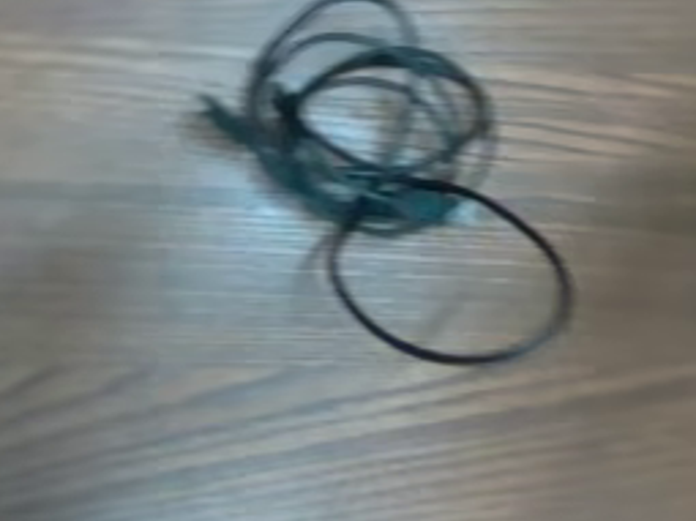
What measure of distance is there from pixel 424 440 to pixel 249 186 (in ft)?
0.534

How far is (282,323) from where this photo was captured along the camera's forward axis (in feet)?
1.511

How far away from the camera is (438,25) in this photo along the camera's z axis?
47.2cm

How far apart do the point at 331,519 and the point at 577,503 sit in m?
0.137

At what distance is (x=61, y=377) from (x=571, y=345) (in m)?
0.270

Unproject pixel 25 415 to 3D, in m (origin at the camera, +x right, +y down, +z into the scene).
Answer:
(-0.158, 0.076, 0.437)

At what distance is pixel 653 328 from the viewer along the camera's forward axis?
0.501 metres

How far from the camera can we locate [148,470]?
1.475 feet

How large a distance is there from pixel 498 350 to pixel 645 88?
16.9 cm

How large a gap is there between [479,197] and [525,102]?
0.080m

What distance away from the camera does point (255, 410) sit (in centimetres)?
45.9

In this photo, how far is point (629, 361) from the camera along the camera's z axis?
1.636 feet

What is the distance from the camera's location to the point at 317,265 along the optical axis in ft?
1.520

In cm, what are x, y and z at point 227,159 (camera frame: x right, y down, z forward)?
(-6.2, -5.2, 45.2)

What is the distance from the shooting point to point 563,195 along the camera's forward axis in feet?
1.602

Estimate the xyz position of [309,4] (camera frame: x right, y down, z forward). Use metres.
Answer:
(-0.020, -0.134, 0.458)

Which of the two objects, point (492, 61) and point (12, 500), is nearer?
point (12, 500)

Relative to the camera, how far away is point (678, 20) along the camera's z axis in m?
0.499

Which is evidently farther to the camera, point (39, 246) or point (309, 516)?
point (309, 516)

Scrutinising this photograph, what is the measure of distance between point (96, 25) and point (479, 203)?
0.219 meters
